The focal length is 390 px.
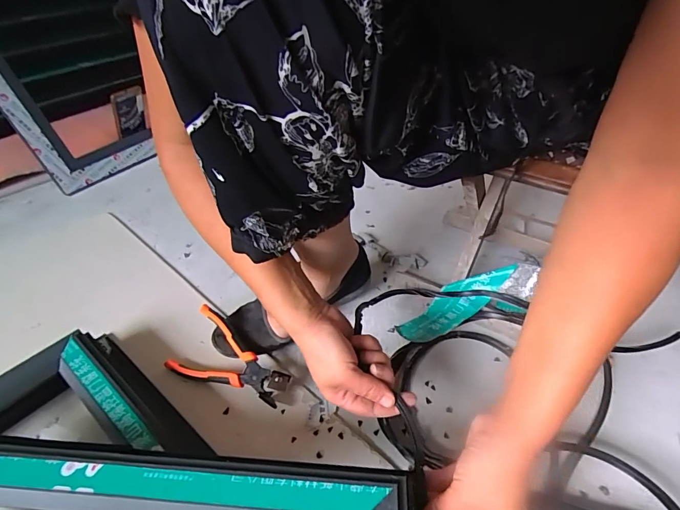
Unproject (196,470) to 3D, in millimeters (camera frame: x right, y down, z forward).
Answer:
(-115, 173, 314)

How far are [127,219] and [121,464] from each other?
580 mm

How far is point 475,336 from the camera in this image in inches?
22.52

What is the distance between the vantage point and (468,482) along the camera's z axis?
0.307 metres

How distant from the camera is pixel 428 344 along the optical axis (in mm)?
562

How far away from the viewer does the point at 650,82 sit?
0.221 metres

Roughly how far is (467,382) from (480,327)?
90 mm

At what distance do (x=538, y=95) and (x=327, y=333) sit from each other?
311 millimetres

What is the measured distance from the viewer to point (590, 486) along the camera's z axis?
42.8cm

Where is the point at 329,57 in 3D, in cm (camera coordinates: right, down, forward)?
(-0.6, -10.8, 21.4)

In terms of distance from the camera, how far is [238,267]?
39.7 centimetres

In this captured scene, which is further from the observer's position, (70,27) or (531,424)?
(70,27)

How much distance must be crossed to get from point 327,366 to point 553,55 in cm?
34.2

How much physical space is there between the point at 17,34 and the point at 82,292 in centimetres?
58.9

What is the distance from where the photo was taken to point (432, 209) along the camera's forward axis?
2.713ft

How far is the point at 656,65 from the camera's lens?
214 mm

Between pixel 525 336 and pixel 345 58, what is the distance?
0.816 feet

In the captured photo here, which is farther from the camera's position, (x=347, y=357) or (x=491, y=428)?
(x=347, y=357)

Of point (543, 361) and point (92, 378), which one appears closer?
point (543, 361)

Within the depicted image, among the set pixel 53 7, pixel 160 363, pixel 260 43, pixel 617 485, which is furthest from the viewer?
pixel 53 7

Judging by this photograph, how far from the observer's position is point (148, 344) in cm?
57.0

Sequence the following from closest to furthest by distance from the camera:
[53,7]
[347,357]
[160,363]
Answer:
[347,357], [160,363], [53,7]

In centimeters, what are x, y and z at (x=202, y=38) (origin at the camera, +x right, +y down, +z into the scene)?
(-7.0, -10.9, 19.8)
